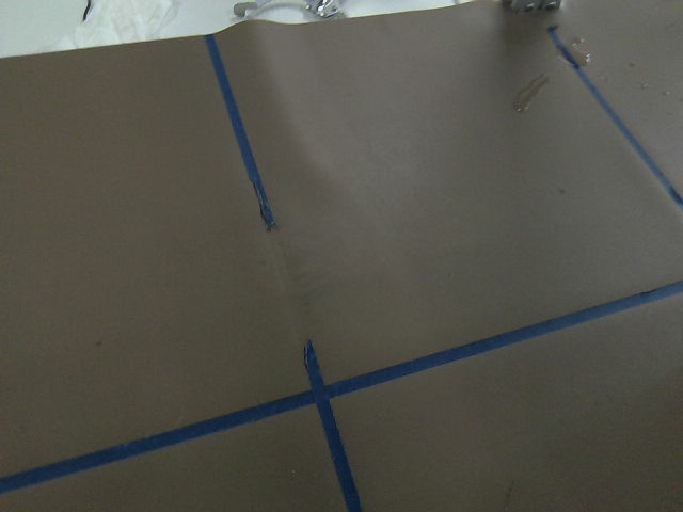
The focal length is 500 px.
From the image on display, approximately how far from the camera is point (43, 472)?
29.0 centimetres

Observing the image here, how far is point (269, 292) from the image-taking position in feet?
1.16

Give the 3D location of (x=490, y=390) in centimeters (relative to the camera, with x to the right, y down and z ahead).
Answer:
(10.2, 9.1, 34.1)

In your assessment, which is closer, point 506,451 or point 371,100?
point 506,451

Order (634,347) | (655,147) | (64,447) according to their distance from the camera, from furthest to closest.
(655,147) > (634,347) > (64,447)

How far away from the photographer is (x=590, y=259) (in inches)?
15.54

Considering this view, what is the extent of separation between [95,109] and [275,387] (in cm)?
27.1

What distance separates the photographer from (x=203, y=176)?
0.39m

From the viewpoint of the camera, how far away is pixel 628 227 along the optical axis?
0.41 meters

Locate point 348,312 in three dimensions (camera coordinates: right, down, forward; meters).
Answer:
(0.005, 0.038, 0.354)

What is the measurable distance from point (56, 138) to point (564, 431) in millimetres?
432

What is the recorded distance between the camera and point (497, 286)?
0.38 meters

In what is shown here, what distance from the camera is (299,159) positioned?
0.41 metres

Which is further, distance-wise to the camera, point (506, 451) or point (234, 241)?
point (234, 241)

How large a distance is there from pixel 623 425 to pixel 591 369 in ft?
0.13

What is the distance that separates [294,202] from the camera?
1.270 feet

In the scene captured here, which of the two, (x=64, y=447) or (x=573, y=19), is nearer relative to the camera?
(x=64, y=447)

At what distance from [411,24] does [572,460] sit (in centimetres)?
40.7

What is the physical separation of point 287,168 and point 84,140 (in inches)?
6.29

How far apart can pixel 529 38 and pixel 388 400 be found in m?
0.39

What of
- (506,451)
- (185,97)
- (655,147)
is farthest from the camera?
(655,147)

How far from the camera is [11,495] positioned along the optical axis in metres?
0.28

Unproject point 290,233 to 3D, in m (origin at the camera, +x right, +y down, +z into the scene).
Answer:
(-0.039, -0.020, 0.375)
